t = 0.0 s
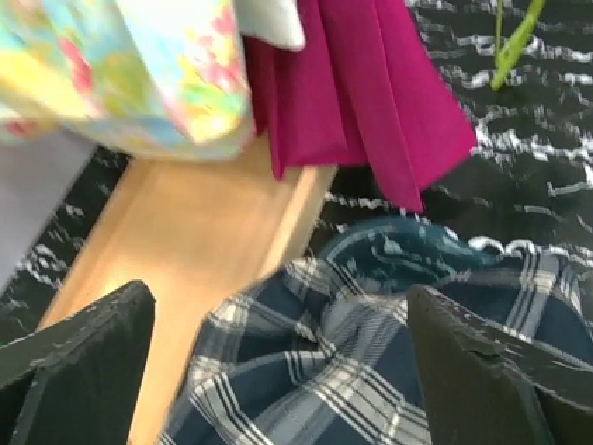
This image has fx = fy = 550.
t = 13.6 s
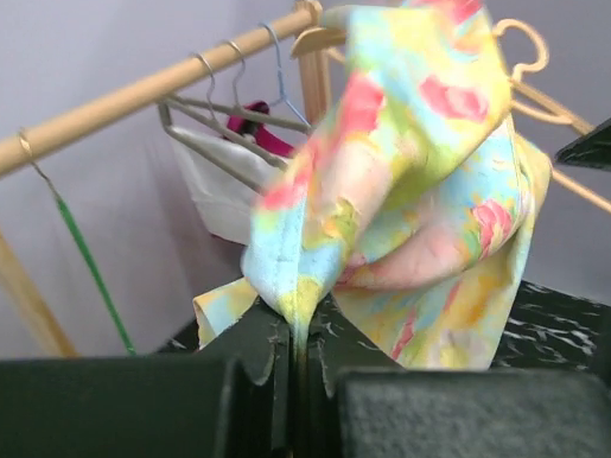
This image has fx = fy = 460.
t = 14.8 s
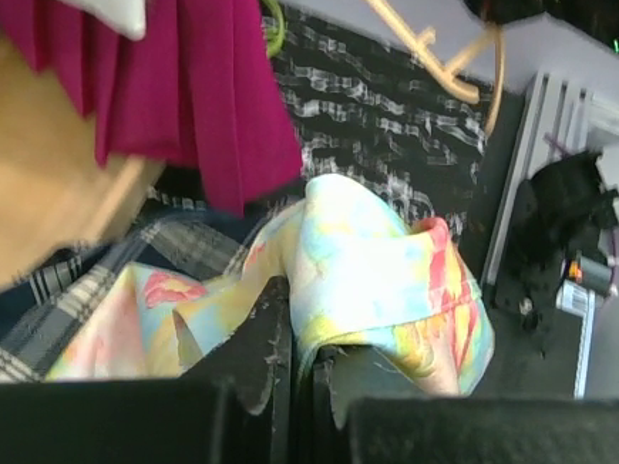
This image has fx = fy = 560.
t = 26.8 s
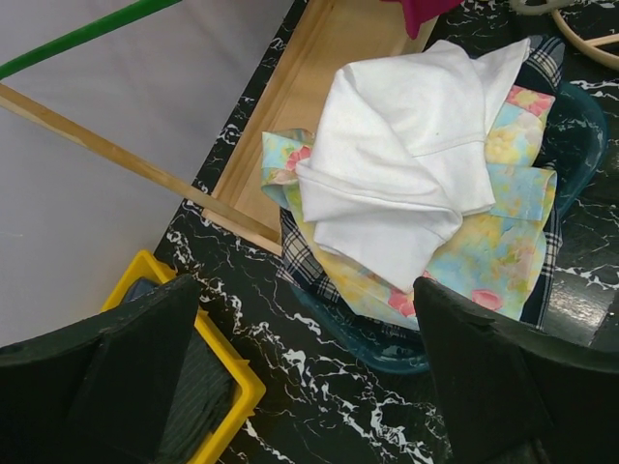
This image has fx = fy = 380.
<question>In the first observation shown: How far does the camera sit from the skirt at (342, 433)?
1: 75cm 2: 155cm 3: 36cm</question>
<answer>3</answer>
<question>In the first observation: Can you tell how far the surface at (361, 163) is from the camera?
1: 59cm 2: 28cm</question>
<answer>1</answer>
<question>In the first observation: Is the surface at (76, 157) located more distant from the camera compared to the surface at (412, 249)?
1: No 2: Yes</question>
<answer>2</answer>
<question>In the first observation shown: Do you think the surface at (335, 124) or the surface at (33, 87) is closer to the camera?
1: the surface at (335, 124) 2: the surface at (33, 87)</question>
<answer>2</answer>
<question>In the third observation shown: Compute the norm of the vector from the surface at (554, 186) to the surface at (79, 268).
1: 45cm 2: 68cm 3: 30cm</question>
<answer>1</answer>
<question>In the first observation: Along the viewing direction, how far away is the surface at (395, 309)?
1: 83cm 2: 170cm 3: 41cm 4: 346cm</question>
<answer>3</answer>
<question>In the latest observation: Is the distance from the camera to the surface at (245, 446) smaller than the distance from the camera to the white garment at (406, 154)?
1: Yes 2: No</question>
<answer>2</answer>
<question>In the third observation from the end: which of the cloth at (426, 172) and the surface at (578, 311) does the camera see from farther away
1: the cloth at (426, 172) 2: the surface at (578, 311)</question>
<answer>2</answer>
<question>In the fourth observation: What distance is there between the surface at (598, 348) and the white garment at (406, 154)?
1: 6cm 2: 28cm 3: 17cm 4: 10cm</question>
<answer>2</answer>
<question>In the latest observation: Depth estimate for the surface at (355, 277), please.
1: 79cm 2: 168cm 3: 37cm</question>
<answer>3</answer>
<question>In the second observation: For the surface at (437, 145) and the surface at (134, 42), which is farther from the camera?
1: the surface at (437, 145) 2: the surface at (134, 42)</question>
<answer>2</answer>
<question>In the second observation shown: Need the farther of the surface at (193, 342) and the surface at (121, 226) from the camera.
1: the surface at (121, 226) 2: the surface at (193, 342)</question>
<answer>2</answer>
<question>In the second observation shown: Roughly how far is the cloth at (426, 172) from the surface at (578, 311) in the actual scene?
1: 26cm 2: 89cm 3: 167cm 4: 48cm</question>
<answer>2</answer>
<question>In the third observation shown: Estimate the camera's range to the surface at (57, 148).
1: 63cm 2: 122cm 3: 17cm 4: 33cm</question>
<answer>1</answer>
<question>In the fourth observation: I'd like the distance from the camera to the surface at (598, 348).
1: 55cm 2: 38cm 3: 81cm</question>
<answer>2</answer>
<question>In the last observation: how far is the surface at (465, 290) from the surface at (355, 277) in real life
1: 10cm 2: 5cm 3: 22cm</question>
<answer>1</answer>
